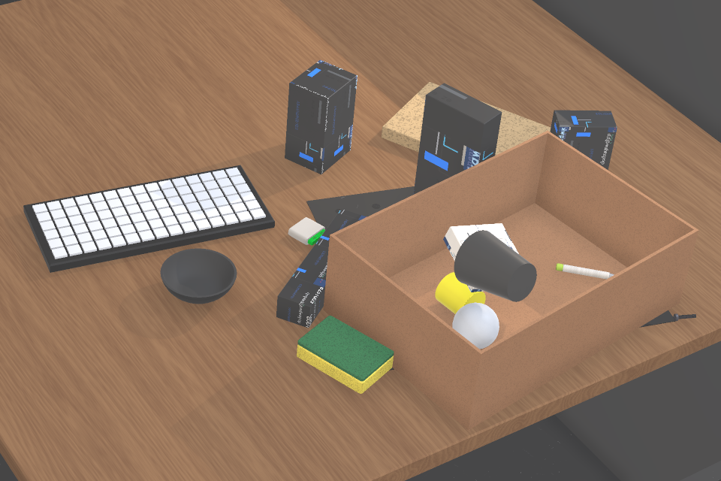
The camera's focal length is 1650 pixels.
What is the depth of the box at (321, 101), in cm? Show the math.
Physical size ≈ 15.1 cm
Edges: (315, 172), (325, 61)
Size in the image = √((325 - 315)² + (172 - 61)²) = 111 px
Depth = focal length × physical size / size in the image = 1650 × 15.1 / 111 = 224.5 cm
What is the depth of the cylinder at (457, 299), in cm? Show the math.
Physical size ≈ 3.6 cm
Edges: (450, 309), (467, 285)
Size in the image = √((467 - 450)² + (309 - 285)²) = 29 px
Depth = focal length × physical size / size in the image = 1650 × 3.6 / 29 = 204.8 cm
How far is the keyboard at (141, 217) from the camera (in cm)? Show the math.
Physical size ≈ 30.0 cm
Edges: (35, 239), (258, 194)
Size in the image = √((258 - 35)² + (239 - 194)²) = 227 px
Depth = focal length × physical size / size in the image = 1650 × 30.0 / 227 = 218.1 cm
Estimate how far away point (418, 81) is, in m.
2.478
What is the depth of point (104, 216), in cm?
214.0
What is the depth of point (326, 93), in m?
2.206
